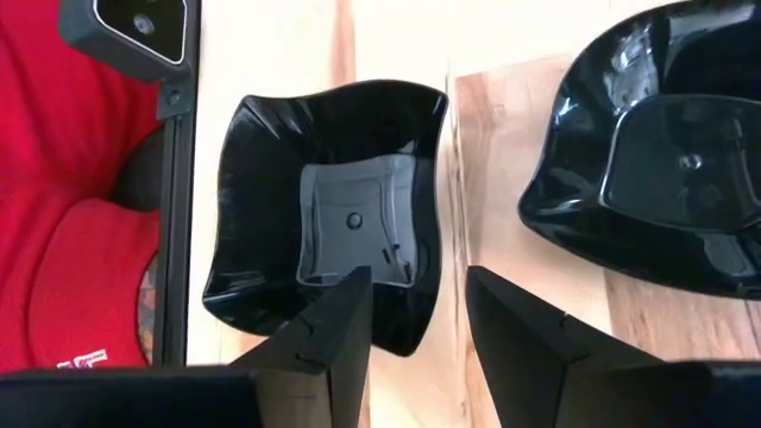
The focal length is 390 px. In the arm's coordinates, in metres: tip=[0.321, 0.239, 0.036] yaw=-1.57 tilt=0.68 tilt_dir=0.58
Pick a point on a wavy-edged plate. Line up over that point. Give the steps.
Wavy-edged plate: pixel (327, 214)
Spot straight below the gripper: (462, 282)
Gap right in the picture: about -0.055 m
Gap up in the picture: about 0.029 m
Picture right, in the arm's axes = (cos(yaw), sin(yaw)) = (cos(-1.57), sin(-1.57)) = (0.001, -1.000)
Picture up, in the arm's axes = (-sin(yaw), cos(yaw)) = (1.000, 0.001)
Move = gap right * picture right + gap up * picture up = -0.055 * (0.001, -1.000) + 0.029 * (1.000, 0.001) = (0.029, 0.055) m
Goal = tip + move = (0.321, 0.239) + (0.029, 0.055) = (0.350, 0.294) m
Distance to move = sqrt(0.029^2 + 0.055^2) = 0.062 m
Lined up before the move (within 0.02 m)? 0.062 >= 0.02, so no
